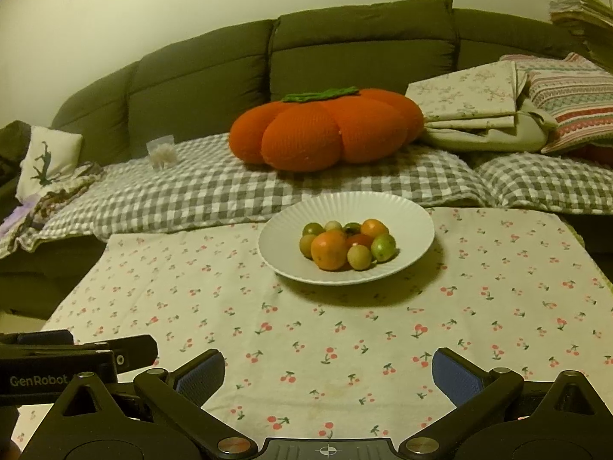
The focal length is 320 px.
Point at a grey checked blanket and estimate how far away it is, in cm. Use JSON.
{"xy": [210, 189], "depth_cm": 51.8}
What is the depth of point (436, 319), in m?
0.300
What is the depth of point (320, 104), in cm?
48.3
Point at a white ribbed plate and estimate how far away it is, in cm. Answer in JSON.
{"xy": [408, 222], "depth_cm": 39.7}
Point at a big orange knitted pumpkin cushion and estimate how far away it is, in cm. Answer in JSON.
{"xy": [351, 125], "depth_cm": 45.2}
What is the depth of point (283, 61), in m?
0.858
